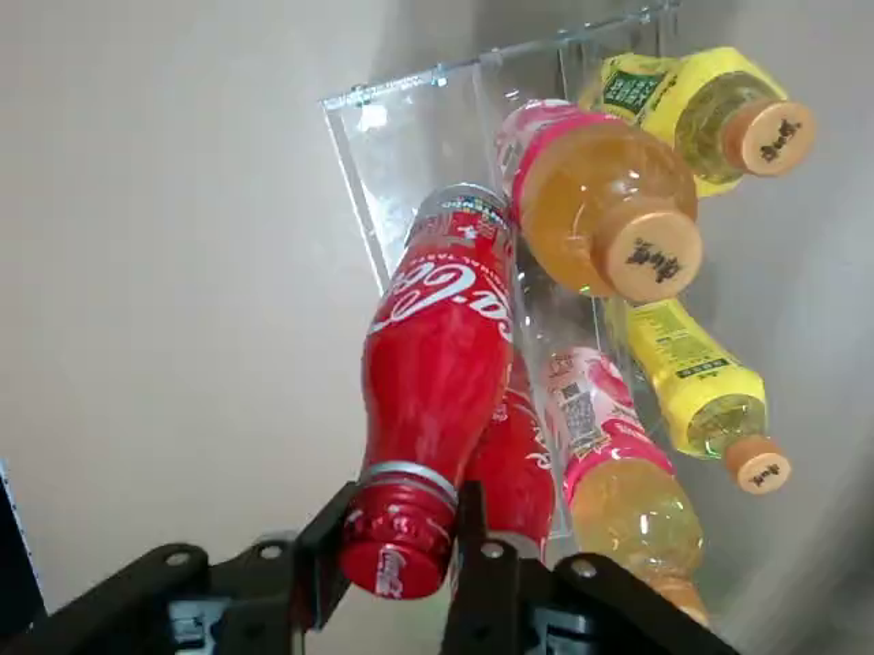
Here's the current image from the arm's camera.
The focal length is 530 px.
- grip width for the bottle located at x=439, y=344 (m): 0.04
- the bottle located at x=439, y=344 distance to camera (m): 0.16
